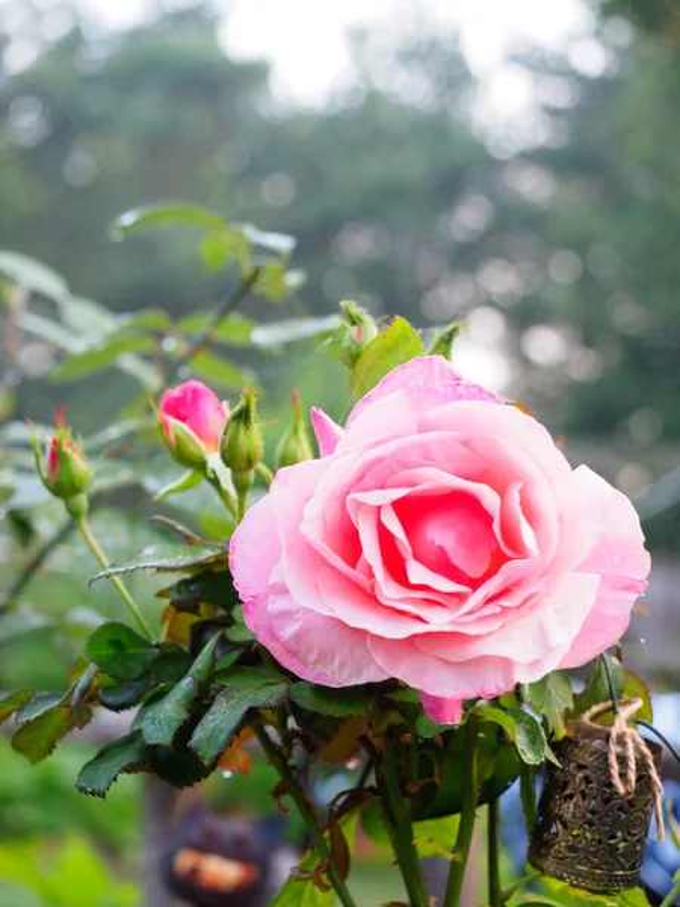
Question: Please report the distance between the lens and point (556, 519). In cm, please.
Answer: 36.2cm

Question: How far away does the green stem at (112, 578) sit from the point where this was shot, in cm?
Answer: 42.8cm

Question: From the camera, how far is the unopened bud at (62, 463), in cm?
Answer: 45.3cm

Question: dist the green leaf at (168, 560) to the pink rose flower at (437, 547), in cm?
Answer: 7.6cm

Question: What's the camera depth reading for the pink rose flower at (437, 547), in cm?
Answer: 36.7cm

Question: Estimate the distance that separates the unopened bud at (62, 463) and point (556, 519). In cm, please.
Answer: 15.9cm

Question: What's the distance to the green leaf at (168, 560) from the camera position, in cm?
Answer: 40.2cm

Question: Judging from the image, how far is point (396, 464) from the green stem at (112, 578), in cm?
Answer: 10.1cm

